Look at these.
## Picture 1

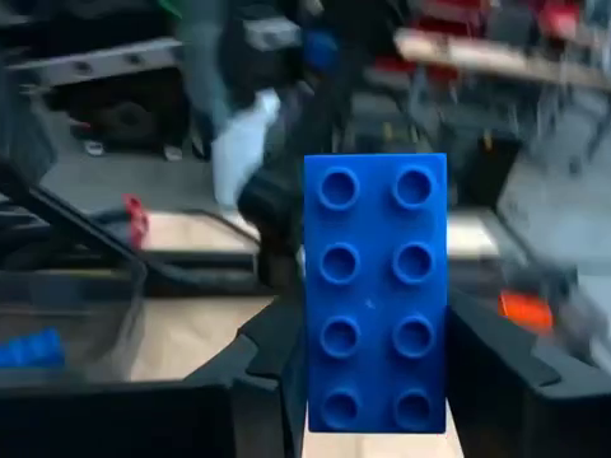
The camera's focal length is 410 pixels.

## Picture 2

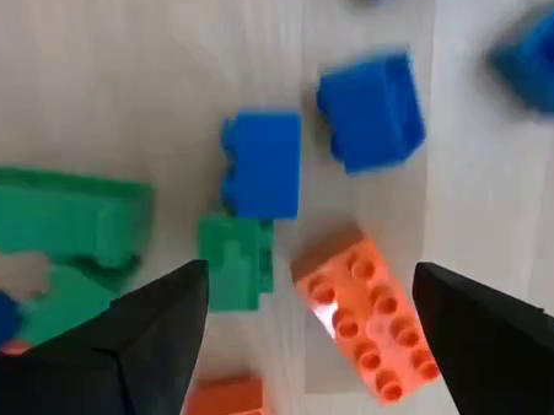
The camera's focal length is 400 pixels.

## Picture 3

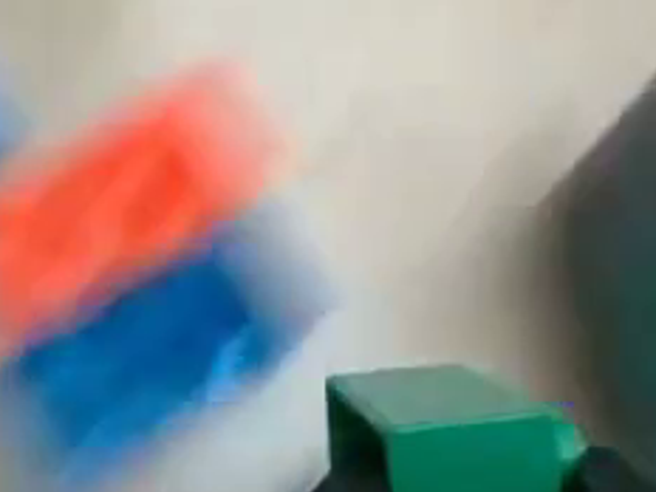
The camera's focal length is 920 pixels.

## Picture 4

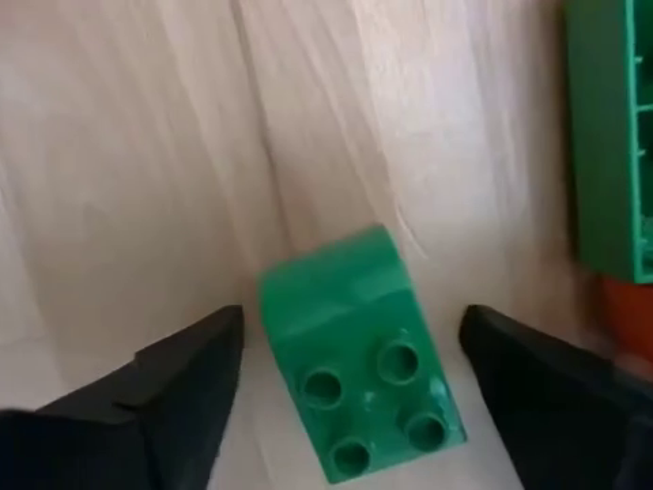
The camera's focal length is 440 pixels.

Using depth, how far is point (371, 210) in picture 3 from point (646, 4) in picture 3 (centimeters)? 13.1
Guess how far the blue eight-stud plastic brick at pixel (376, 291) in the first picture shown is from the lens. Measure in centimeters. 8.4
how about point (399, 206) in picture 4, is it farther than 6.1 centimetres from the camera yes
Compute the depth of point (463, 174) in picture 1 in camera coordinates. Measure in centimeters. 237.6
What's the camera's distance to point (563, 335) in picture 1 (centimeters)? 46.5
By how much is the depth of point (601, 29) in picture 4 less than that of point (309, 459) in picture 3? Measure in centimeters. 14.9
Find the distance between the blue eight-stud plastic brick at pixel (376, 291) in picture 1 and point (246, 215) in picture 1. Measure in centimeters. 40.1
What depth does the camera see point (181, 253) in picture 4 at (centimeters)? 9.5
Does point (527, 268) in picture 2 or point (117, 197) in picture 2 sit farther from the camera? point (527, 268) in picture 2
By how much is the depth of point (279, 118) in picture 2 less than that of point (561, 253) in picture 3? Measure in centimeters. 14.5
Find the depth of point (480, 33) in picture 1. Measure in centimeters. 347.3
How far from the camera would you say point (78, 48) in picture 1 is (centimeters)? 18.1
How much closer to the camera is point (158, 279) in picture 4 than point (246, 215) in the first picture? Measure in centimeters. 38.0
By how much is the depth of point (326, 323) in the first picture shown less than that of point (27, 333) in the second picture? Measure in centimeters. 5.2
